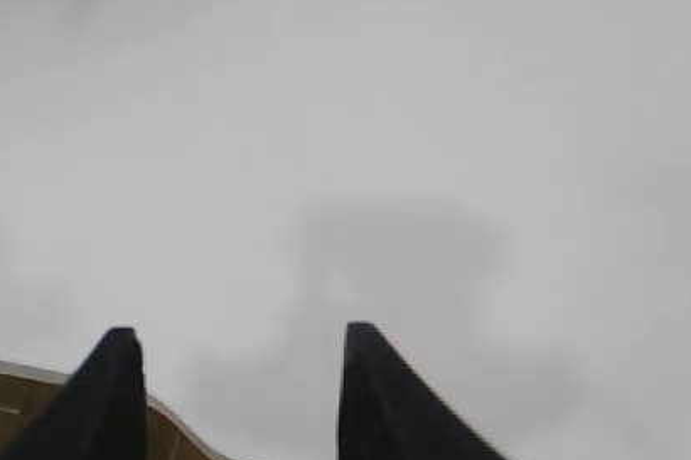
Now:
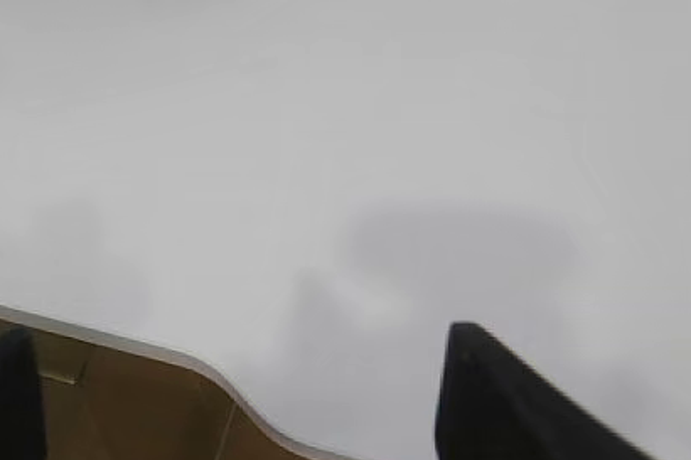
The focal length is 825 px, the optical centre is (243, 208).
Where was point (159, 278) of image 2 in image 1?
[95, 316]
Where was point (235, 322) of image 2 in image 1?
[171, 354]
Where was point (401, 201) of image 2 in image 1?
[325, 227]
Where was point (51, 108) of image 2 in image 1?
out of view
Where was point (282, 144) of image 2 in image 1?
[209, 177]
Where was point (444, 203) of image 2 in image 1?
[365, 227]
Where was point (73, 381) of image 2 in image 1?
[18, 411]
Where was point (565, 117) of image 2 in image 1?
[473, 139]
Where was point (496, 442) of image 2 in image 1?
on the gripper
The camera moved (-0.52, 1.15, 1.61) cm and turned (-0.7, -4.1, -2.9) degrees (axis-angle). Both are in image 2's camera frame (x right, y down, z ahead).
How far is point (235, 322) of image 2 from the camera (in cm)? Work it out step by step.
Same point in image 1: (171, 354)
Lens distortion: small
With the camera's turn undone = (171, 354) rotated by (0.7, 4.1, 2.9) degrees = (223, 341)
Disparity in y = 341 − 322 = 19 px
Pixels from centre = 341 − 208 = 133 px
Depth = (focal length × move down − pixels from centre × move ahead) ÷ disparity = (825 × 1.15 − 133 × 1.61) ÷ 19 = (948.75 − 214.13) ÷ 19 = 734.62 ÷ 19 = 38.7 cm
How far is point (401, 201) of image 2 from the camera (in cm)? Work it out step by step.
Same point in image 1: (325, 227)
Lens distortion: small
With the camera's turn undone = (325, 227) rotated by (0.7, 4.1, 2.9) degrees = (384, 223)
Disparity in y = 223 − 201 = 22 px
Pixels from centre = 223 − 208 = 15 px
Depth = (focal length × move down − pixels from centre × move ahead) ÷ disparity = (825 × 1.15 − 15 × 1.61) ÷ 22 = (948.75 − 24.15) ÷ 22 = 924.6 ÷ 22 = 42.0 cm
